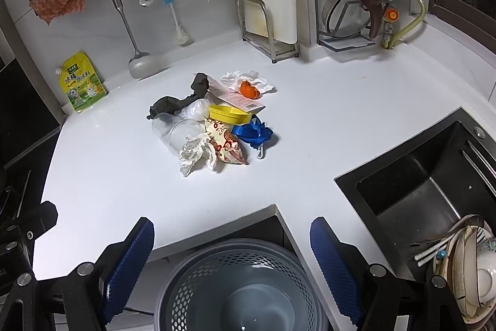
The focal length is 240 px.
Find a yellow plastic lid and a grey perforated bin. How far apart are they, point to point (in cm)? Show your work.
Yellow plastic lid: pixel (229, 115), depth: about 38.7 cm
Grey perforated bin: pixel (242, 324), depth: about 48.3 cm
Offset in the image plane: about 47.6 cm
Depth offset = 48.3 - 38.7 = 9.6 cm
Straight-line distance = sqrt(offset in the image plane^2 + depth offset^2) = sqrt(47.6^2 + 9.6^2) = 48.6 cm
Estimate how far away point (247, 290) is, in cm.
53.4
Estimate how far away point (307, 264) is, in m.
0.257
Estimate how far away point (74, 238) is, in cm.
34.0
